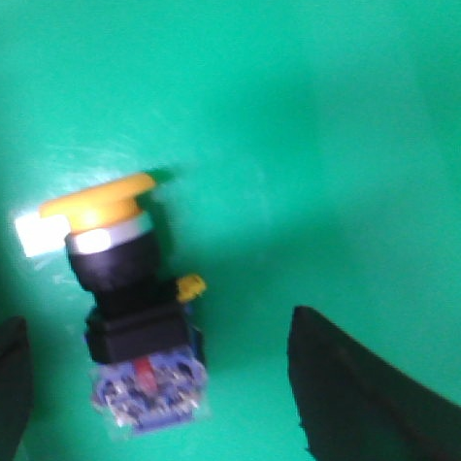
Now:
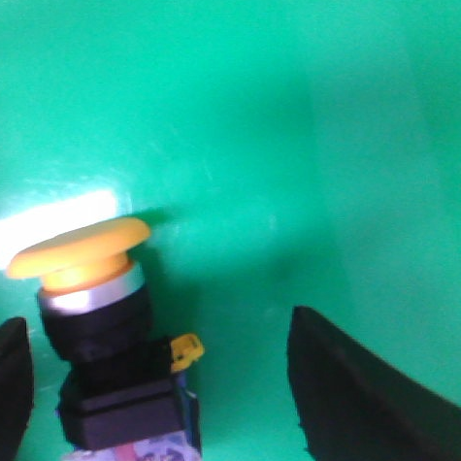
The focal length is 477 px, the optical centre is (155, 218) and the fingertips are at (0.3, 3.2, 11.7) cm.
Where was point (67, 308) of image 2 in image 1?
[88, 246]
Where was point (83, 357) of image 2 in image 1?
[104, 286]
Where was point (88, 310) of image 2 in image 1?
[106, 247]
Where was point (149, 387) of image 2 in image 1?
[159, 310]
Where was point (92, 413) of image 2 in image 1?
[113, 333]
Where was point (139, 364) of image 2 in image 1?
[150, 293]
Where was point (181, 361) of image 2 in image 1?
[185, 292]
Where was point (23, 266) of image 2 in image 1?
[51, 208]
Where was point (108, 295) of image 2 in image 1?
[122, 235]
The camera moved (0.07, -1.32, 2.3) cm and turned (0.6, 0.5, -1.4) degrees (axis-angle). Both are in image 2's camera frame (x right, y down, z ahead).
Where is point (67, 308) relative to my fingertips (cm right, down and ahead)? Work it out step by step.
Match in image 1: (88, 246)
Lens distortion: small
Corrected for the turn = (88, 246) rotated by (-0.6, -0.5, 1.4) degrees = (83, 249)
Shift in y = 249 - 308 = -59 px
Pixels from centre = 249 - 218 = 31 px
Depth = (focal length · move down - pixels from centre · move ahead) / shift = (477 · (-1.32) - 31 · 2.3) / (-59) = (-629.64 - 71.3) / (-59) = -700.94 / (-59) = 11.9 cm
Right of the camera = (x - centre x) · depth / focal length = (67 - 155) · 11.9 / 477 = -2.2 cm
Down from the camera = (y - centre y) · depth / focal length = (308 - 218) · 11.9 / 477 = 2.2 cm
From the fingertips = (right, down, depth) - fingertips = (-2.2, 2.2, 11.9) - (0.3, 3.2, 11.7) = (-2.5, -1.0, 0.2) cm
Between the fingers? maybe
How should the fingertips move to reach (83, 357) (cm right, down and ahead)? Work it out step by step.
Match in image 1: (104, 286)
Lens distortion: small
Corrected for the turn = (104, 286) rotated by (-0.6, -0.5, 1.4) degrees = (98, 290)
Shift in y = 290 - 357 = -67 px
Pixels from centre = 290 - 218 = 72 px
Depth = (focal length · move down - pixels from centre · move ahead) / shift = (477 · (-1.32) - 72 · 2.3) / (-67) = (-629.64 - 165.6) / (-67) = -795.24 / (-67) = 11.9 cm
Right of the camera = (x - centre x) · depth / focal length = (83 - 155) · 11.9 / 477 = -1.8 cm
Down from the camera = (y - centre y) · depth / focal length = (357 - 218) · 11.9 / 477 = 3.5 cm
From the fingertips = (right, down, depth) - fingertips = (-1.8, 3.5, 11.9) - (0.3, 3.2, 11.7) = (-2.1, 0.3, 0.2) cm
Between the fingers? maybe
